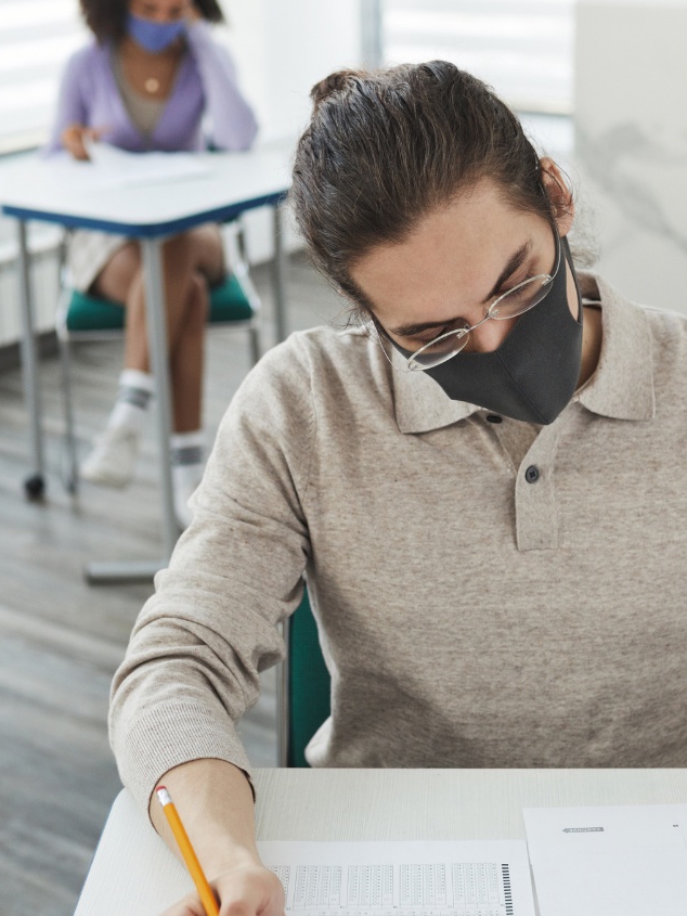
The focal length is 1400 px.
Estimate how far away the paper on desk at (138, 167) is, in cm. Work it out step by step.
Edges: (82, 163), (206, 175)
Real size ≈ 29.5 cm
Size in pixels = √((206 − 82)² + (175 − 163)²) = 125 px
Distance from the camera = focal length × real size / size in pixels = 1400 × 29.5 / 125 = 330.4 cm
